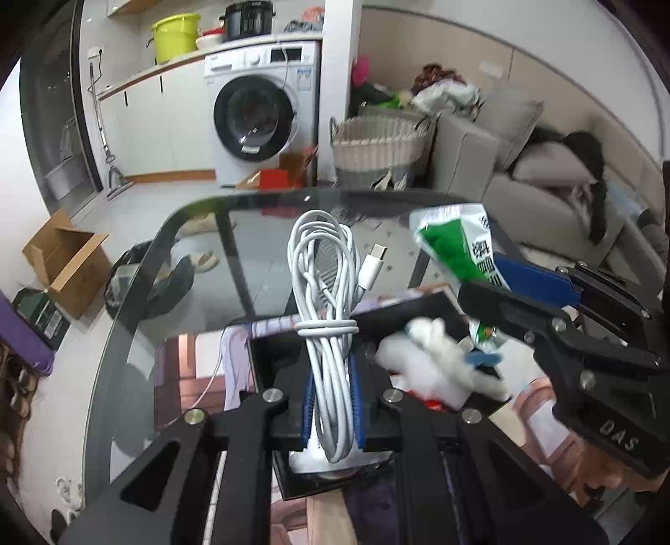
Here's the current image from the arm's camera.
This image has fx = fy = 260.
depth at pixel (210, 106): 101.3 cm
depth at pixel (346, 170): 102.2 cm
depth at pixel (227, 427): 6.5 cm
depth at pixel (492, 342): 10.5 cm
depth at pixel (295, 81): 92.2 cm
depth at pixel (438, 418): 6.7 cm
